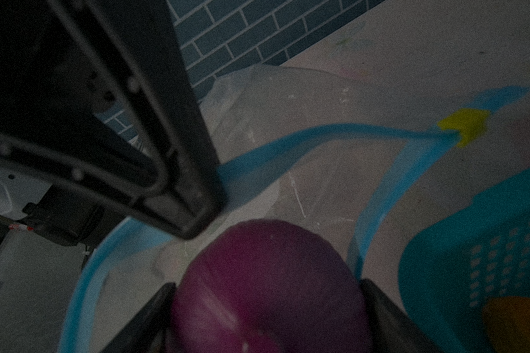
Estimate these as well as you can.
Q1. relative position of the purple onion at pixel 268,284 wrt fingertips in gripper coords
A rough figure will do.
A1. 0 cm right, then 3 cm up, then 2 cm back

